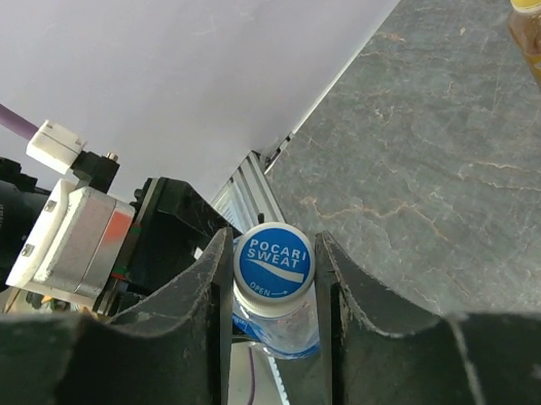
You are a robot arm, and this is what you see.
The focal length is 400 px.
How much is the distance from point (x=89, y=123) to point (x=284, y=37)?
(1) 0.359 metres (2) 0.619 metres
(1) 0.359 metres

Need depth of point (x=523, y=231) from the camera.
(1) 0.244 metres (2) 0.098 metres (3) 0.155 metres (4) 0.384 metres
(4) 0.384 metres

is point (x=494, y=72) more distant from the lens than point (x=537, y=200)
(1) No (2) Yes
(2) Yes

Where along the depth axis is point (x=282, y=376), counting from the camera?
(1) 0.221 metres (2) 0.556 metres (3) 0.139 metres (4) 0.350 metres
(2) 0.556 metres

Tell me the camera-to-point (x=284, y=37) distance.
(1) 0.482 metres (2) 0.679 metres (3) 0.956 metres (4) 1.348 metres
(2) 0.679 metres

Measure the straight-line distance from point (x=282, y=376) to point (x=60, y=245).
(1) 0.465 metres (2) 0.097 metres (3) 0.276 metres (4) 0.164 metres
(1) 0.465 metres

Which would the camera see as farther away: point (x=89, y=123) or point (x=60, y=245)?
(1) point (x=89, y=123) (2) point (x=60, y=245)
(1) point (x=89, y=123)

